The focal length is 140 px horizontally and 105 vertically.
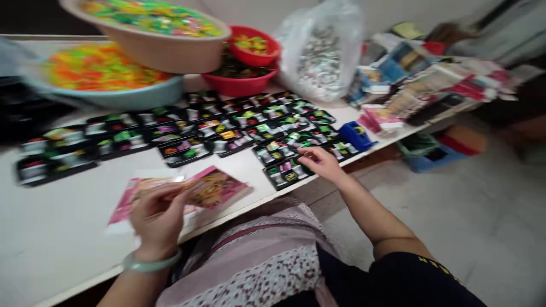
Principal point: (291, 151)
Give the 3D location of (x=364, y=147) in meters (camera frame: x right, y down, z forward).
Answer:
(0.261, -0.021, 0.489)

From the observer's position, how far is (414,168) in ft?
4.40

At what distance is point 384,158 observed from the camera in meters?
0.90

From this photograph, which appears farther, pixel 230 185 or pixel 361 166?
pixel 361 166

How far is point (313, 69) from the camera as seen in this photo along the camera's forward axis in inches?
22.85

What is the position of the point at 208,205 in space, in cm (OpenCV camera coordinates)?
(-18.2, 15.5, 29.8)

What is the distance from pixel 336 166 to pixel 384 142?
411 millimetres

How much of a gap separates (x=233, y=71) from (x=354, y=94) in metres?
0.53

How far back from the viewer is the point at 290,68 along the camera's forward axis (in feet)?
1.75

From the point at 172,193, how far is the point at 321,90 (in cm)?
67.7

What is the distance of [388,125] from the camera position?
54.3cm

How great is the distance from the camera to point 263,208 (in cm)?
43.7

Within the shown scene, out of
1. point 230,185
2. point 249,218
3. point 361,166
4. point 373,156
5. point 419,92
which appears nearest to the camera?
point 230,185

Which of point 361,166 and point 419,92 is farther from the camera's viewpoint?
point 361,166

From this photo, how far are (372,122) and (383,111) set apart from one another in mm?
75

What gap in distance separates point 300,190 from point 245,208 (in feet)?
2.47

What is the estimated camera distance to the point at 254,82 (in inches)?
20.61

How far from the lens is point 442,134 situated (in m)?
1.34

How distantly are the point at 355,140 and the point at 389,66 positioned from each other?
47.9 centimetres

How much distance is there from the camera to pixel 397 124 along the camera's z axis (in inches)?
21.87

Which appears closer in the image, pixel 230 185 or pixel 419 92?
pixel 230 185

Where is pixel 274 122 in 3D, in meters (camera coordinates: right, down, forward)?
(-0.066, -0.147, 0.515)

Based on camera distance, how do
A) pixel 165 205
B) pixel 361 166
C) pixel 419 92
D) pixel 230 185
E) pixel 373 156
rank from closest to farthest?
pixel 165 205, pixel 230 185, pixel 419 92, pixel 373 156, pixel 361 166
